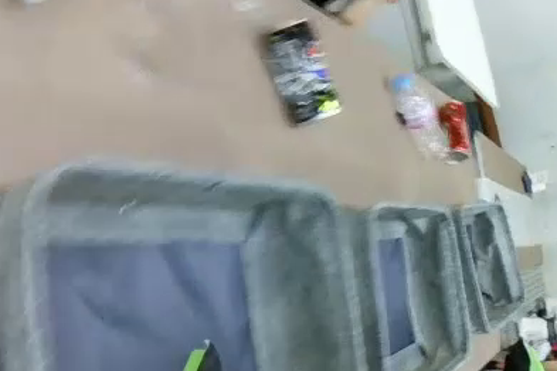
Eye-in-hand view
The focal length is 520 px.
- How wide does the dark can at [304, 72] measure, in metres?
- roughly 0.064 metres
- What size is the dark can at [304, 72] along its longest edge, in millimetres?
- roughly 106 millimetres
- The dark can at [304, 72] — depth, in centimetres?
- roughly 54.3 centimetres
